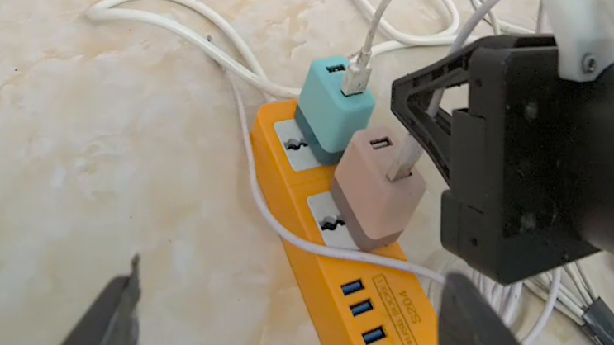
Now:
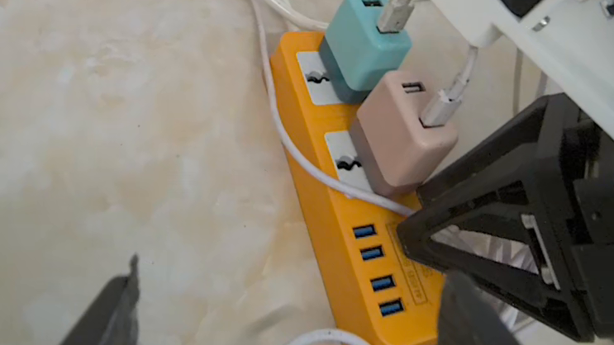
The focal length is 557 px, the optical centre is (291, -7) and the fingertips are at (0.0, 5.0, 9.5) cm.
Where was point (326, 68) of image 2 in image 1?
[303, 134]
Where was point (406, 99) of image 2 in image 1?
[374, 156]
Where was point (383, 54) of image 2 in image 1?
[350, 116]
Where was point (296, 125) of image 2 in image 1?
[278, 194]
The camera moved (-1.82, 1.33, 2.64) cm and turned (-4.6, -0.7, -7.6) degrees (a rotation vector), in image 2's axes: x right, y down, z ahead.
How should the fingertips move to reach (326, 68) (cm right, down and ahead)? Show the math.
Same point in image 1: (303, 134)
Lens distortion: small
With the camera's turn undone = (303, 134) rotated by (4.6, 0.7, 7.6) degrees = (294, 88)
Parallax in x = 294 - 326 = -32 px
Pixels from centre = 294 - 291 = 3 px
Depth = (focal length * move right - pixels from centre * move ahead) / parallax = (557 * (-1.82) - 3 * 2.64) / (-32) = (-1013.74 - 7.92) / (-32) = -1021.66 / (-32) = 31.9 cm
Right of the camera: about 2.0 cm
Down from the camera: about 4.0 cm
Offset = (right, down, depth) - fingertips = (2.0, 4.0, 31.9) - (0.0, 5.0, 9.5) = (2.0, -1.0, 22.4) cm
Is that point where the fingertips would close? no
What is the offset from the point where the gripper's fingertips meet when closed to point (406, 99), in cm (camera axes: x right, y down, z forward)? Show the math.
Same point in image 1: (374, 156)
Lens distortion: small
With the camera's turn undone = (374, 156) rotated by (4.6, 0.7, 7.6) degrees = (360, 119)
Parallax in x = 360 - 406 = -46 px
Pixels from centre = 360 - 291 = 69 px
Depth = (focal length * move right - pixels from centre * move ahead) / parallax = (557 * (-1.82) - 69 * 2.64) / (-46) = (-1013.74 - 182.16) / (-46) = -1195.9 / (-46) = 26.0 cm
Right of the camera: about 5.4 cm
Down from the camera: about 4.6 cm
Offset = (right, down, depth) - fingertips = (5.4, 4.6, 26.0) - (0.0, 5.0, 9.5) = (5.4, -0.4, 16.5) cm
Is that point where the fingertips would close? no
